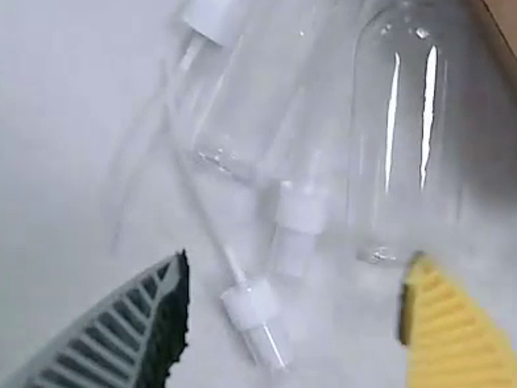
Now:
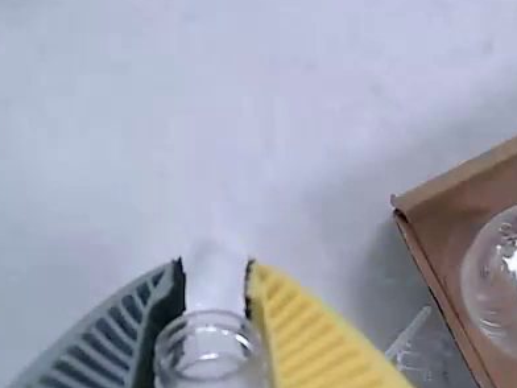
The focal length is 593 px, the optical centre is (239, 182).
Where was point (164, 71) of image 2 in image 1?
out of view
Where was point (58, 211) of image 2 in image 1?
out of view
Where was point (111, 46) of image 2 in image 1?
out of view
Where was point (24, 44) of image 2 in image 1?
out of view
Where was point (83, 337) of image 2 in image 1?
on the gripper
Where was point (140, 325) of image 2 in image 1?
on the gripper
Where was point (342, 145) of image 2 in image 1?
out of view
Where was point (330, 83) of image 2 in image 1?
out of view
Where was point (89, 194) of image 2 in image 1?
out of view
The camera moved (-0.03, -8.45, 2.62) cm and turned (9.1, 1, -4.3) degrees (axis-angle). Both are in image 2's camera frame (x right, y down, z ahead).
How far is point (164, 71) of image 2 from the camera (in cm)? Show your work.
Match in image 1: out of view, so can't triangulate
Depth ≈ 27.2 cm
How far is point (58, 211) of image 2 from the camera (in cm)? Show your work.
Match in image 1: out of view, so can't triangulate
Depth ≈ 27.6 cm
